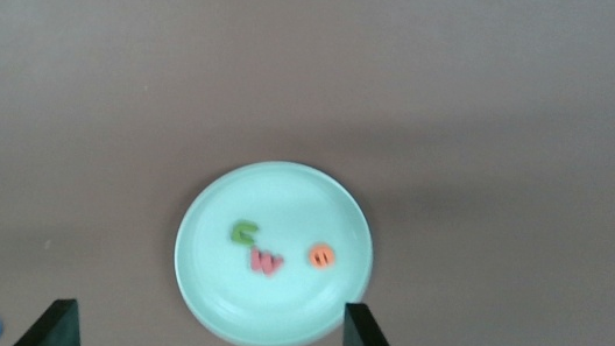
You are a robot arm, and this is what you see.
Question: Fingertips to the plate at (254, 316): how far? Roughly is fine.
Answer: The Euclidean distance from the gripper fingertips to the plate at (254, 316) is 34 cm.

